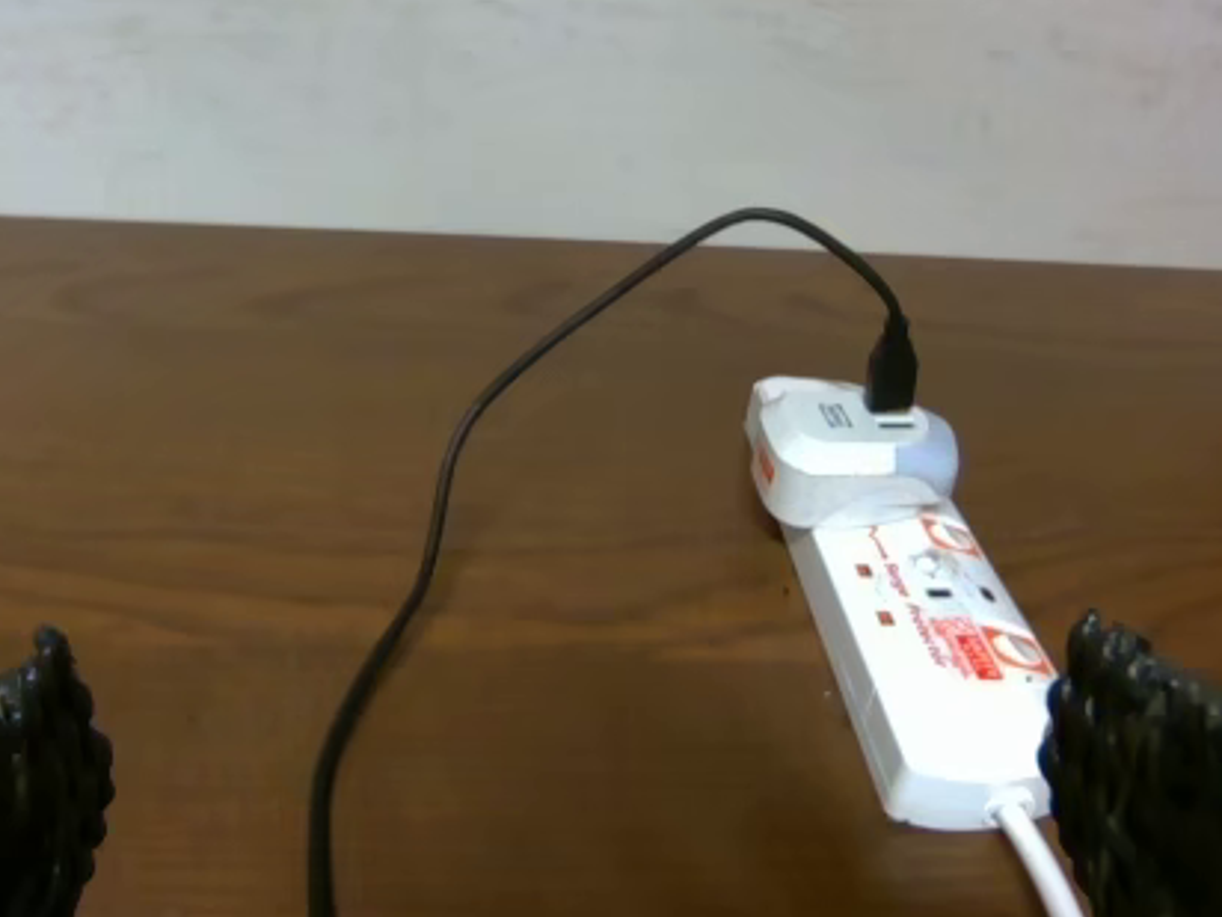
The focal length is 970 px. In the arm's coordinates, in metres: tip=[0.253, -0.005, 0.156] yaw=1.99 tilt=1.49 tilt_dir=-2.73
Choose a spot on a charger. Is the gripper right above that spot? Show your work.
Charger: at (449, 482)
Spot straight below the gripper: below the image
Gap right in the image ≈ -0.038 m
Gap up in the image ≈ 0.250 m
Image right, in the arm's axes = (cos(yaw), sin(yaw)) = (cos(1.99), sin(1.99)) = (-0.407, 0.913)
Image up, in the arm's axes = (-sin(yaw), cos(yaw)) = (-0.913, -0.407)
Move = gap right * image right + gap up * image up = -0.038 * (-0.407, 0.913) + 0.250 * (-0.913, -0.407) = (-0.213, -0.136) m
Goal = tip + move = (0.253, -0.005) + (-0.213, -0.136) = (0.040, -0.141) m
Length of the move = sqrt((-0.213)^2 + (-0.136)^2) = 0.253 m
Lined up (within 0.02 m)? 0.253 >= 0.02, so no
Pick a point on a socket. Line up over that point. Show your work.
Socket: at (941, 648)
Spot straight below the gripper: below the image
Gap right in the image ≈ 0.120 m
Gap up in the image ≈ 0.148 m
Image right, in the arm's axes = (cos(yaw), sin(yaw)) = (cos(1.99), sin(1.99)) = (-0.407, 0.913)
Image up, in the arm's axes = (-sin(yaw), cos(yaw)) = (-0.913, -0.407)
Move = gap right * image right + gap up * image up = 0.120 * (-0.407, 0.913) + 0.148 * (-0.913, -0.407) = (-0.184, 0.049) m
Goal = tip + move = (0.253, -0.005) + (-0.184, 0.049) = (0.069, 0.044) m
Length of the move = sqrt((-0.184)^2 + 0.049^2) = 0.190 m
Lined up already (within 0.02 m)? 0.190 >= 0.02, so no
